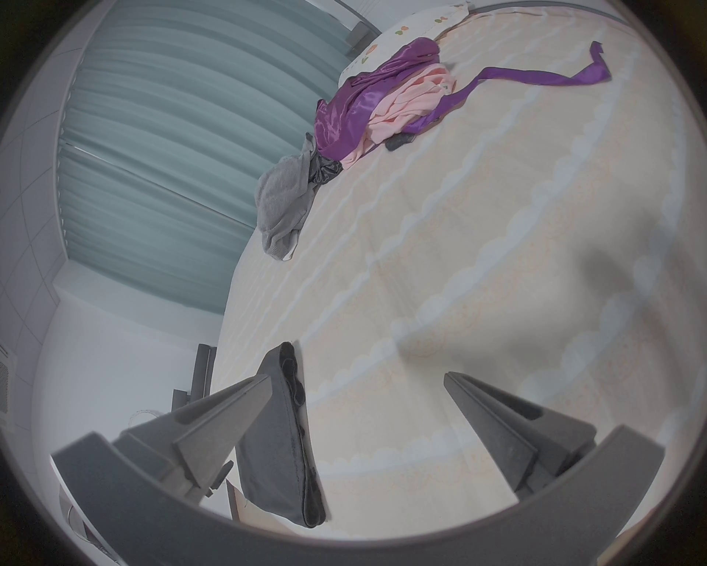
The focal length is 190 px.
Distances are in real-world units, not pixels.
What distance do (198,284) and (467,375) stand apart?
2.622m

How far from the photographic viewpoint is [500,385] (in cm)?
7.8

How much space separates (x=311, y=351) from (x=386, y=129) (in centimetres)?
31.4

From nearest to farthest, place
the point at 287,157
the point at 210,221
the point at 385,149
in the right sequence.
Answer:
the point at 385,149
the point at 287,157
the point at 210,221

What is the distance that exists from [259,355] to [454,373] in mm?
389

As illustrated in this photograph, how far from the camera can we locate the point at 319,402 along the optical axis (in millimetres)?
180

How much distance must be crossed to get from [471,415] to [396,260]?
5.08 inches

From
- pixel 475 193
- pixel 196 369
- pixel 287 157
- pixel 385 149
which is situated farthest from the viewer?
pixel 196 369

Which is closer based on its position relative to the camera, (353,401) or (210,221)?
(353,401)

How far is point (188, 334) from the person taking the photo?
6.345 feet

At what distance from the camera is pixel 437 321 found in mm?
120

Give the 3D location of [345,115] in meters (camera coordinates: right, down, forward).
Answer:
(-0.012, -0.265, 0.240)

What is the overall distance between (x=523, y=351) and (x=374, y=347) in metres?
0.106

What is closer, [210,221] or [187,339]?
[210,221]

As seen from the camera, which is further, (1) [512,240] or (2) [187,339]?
(2) [187,339]

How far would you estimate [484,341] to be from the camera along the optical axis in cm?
9.3

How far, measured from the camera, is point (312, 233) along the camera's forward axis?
0.341 meters

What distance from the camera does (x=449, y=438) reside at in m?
0.085

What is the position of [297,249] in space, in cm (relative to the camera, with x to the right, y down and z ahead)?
(-11.1, -6.9, 37.0)

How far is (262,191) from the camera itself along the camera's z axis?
1.317 feet

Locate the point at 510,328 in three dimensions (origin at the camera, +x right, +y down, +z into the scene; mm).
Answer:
(86, 24, 84)

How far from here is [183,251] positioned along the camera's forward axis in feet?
5.018

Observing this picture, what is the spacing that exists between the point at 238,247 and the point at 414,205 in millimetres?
1932
